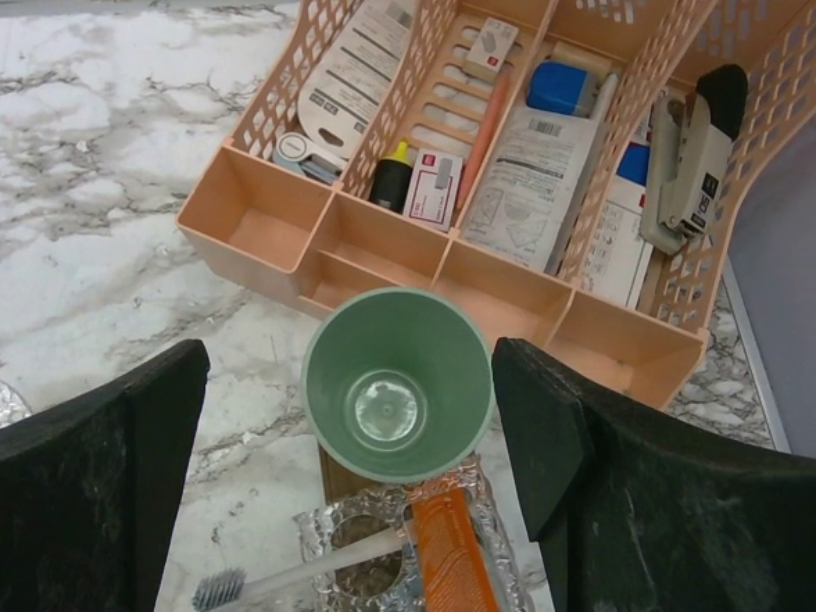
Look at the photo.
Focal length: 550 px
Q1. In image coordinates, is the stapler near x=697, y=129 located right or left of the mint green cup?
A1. right

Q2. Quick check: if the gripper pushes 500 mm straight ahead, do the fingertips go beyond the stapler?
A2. yes

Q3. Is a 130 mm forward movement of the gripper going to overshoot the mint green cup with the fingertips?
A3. yes

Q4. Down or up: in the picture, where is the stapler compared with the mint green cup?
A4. up

